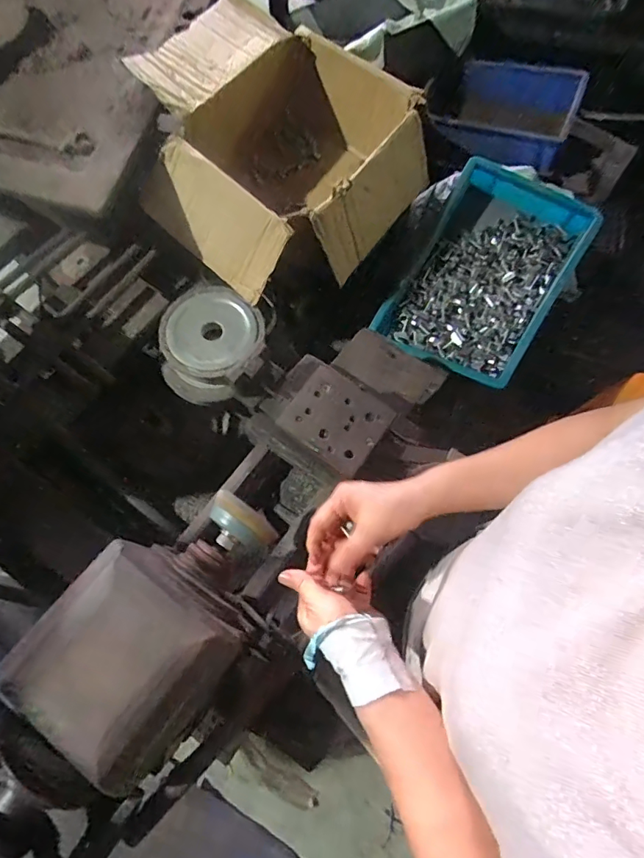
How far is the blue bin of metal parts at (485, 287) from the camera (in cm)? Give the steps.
Opposite edges: (541, 182), (431, 361)
Real size ≈ 36.9 cm
Size in pixels = √((541 - 431)² + (361 - 182)²) = 210 px
Focal length ≈ 480 px
Depth = focal length × real size / size in pixels = 480 × 36.9 / 210 = 84.3 cm
